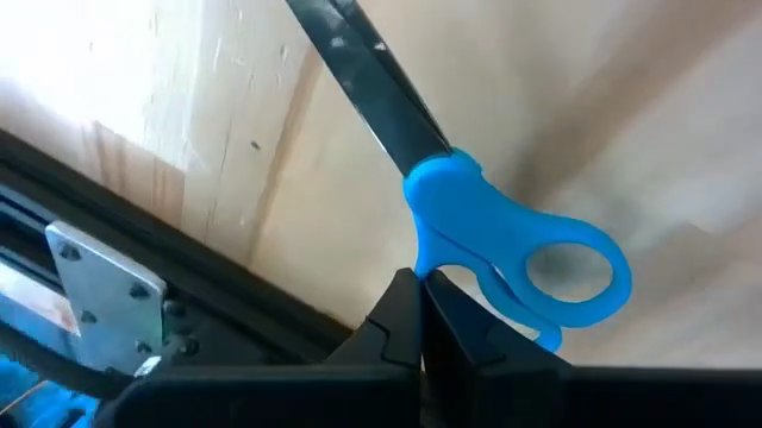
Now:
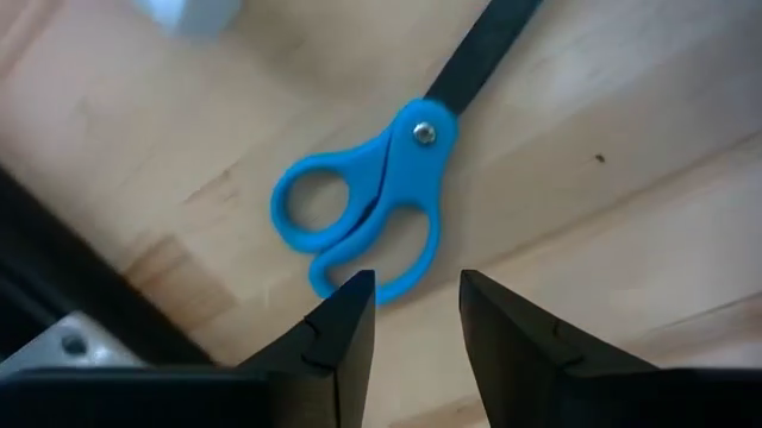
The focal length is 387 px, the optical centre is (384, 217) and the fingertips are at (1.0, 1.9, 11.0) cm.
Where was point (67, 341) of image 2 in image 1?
[61, 250]
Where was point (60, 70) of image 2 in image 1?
out of view
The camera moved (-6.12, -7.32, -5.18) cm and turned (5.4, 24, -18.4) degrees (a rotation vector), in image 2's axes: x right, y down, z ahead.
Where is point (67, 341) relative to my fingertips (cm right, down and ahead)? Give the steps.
Same point in image 1: (61, 250)
Lens distortion: small
Without the rotation = (61, 250) rotated by (-5.4, -24, 18.4) degrees = (-395, 105)
Disparity in x = -395 - 67 = -462 px
Pixels from centre = -395 - 384 = -779 px
Depth = (focal length * move right - pixels from centre * move ahead) / disparity = (387 * (-6.12) - (-779) * (-5.18)) / (-462) = (-2368.44 - 4035.22) / (-462) = -6403.66 / (-462) = 13.9 cm
Right of the camera = (x - centre x) * depth / focal length = (67 - 384) * 13.9 / 387 = -11.4 cm
Down from the camera = (y - centre y) * depth / focal length = (341 - 217) * 13.9 / 387 = 4.5 cm
From the fingertips = (right, down, depth) - fingertips = (-11.4, 4.5, 13.9) - (1.0, 1.9, 11.0) = (-12.4, 2.6, 2.9) cm
If I closed now, would that point be between the fingertips? no
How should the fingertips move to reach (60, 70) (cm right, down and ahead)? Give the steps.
Same point in image 1: out of view, so can't triangulate
Estimated depth: about 11.7 cm
Right of the camera = (x - centre x) * depth / focal length = (60 - 384) * 11.7 / 387 = -9.8 cm
Down from the camera = (y - centre y) * depth / focal length = (70 - 217) * 11.7 / 387 = -4.4 cm
From the fingertips = (right, down, depth) - fingertips = (-9.8, -4.4, 11.7) - (1.0, 1.9, 11.0) = (-10.8, -6.3, 0.7) cm
If I closed now, would that point be between the fingertips? no
